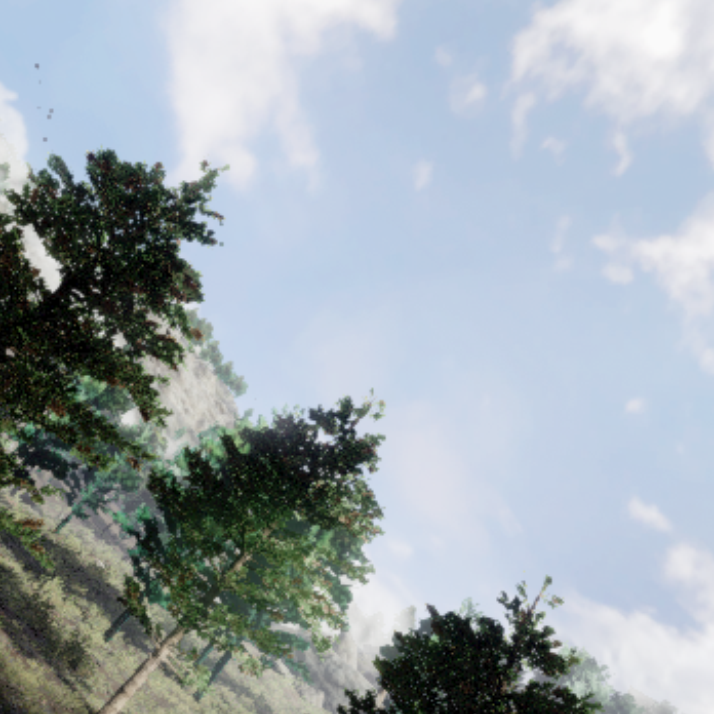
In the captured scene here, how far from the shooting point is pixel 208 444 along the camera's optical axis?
91.5ft

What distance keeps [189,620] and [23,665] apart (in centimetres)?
419

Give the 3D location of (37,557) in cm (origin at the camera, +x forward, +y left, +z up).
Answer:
(1189, 600, -369)

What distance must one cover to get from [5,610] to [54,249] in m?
13.5

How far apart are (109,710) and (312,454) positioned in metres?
8.57

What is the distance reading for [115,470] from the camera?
4167 centimetres

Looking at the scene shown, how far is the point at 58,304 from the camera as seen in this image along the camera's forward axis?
38.7 feet

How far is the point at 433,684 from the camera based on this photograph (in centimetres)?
1105

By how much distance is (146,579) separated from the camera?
26333mm

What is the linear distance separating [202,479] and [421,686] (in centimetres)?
1023

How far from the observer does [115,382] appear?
1053cm

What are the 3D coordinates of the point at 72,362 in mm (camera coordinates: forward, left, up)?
(11236, 5139, -73)

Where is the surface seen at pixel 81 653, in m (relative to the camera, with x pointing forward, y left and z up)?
(19.82, 8.50, -8.93)

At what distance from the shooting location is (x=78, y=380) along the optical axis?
113 feet

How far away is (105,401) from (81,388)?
1.77m

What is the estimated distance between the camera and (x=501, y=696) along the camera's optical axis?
11.3 m

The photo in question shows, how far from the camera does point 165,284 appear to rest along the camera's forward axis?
11.8 metres
